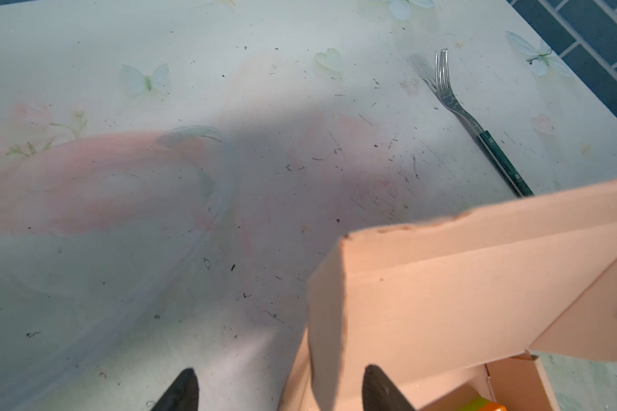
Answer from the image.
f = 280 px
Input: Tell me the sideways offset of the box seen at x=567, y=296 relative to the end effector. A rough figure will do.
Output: 14 centimetres right
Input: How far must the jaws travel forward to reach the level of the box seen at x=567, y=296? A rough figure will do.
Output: 4 centimetres
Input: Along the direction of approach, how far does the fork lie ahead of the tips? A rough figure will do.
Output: 31 centimetres
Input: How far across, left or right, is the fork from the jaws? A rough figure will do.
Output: 21 centimetres right
